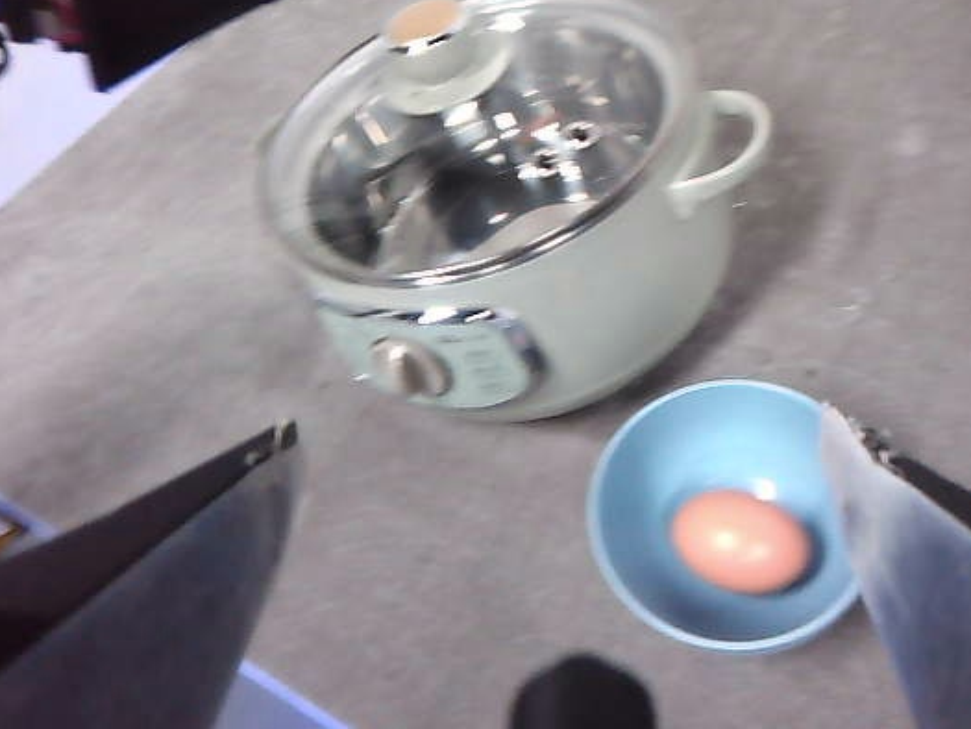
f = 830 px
Operator: Suppose the robot picks up the egg located at x=744, y=537, then the steamer. Which way does its hand move between the picks, left or right?
Robot: left
Operator: Is pulling the egg located at x=744, y=537 to the right in the photo a way to move it away from the steamer?
Robot: yes
Operator: Suppose the blue plate located at x=633, y=581 and a cup placed at the exact middle of the image trade positions. Which way does the blue plate located at x=633, y=581 travel, left or right?
Robot: left
